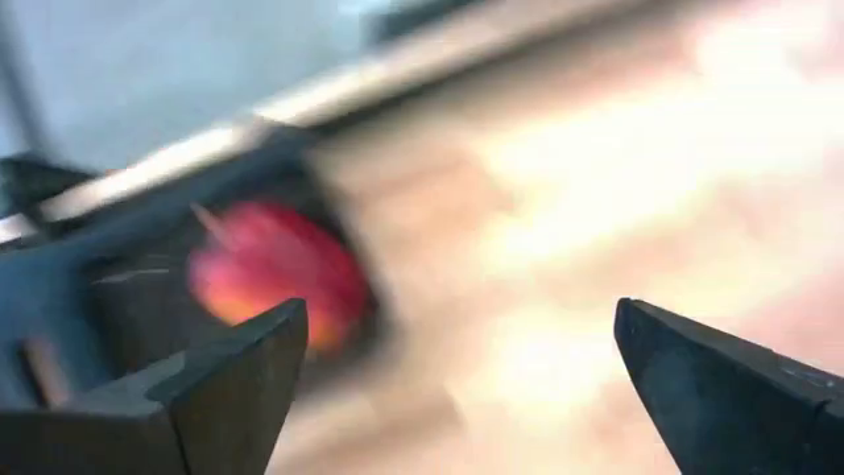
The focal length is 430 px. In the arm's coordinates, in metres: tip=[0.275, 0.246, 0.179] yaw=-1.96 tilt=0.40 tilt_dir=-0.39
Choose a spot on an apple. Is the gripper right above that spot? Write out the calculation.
Apple: pixel (271, 259)
Going straight down, the gripper lands at: (441, 282)
Offset right in the picture ~ -0.089 m
Offset up in the picture ~ 0.015 m
Picture right, in the arm's axes = (cos(yaw), sin(yaw)) = (cos(-1.96), sin(-1.96)) = (-0.379, -0.925)
Picture up, in the arm's axes = (-sin(yaw), cos(yaw)) = (0.925, -0.379)
Move = offset right * picture right + offset up * picture up = -0.089 * (-0.379, -0.925) + 0.015 * (0.925, -0.379) = (0.048, 0.077) m
Target = tip + move = (0.275, 0.246) + (0.048, 0.077) = (0.323, 0.323) m
Length of the move = sqrt(0.048**2 + 0.077**2) = 0.091 m
Lined up (within 0.02 m)? 0.091 >= 0.02, so no
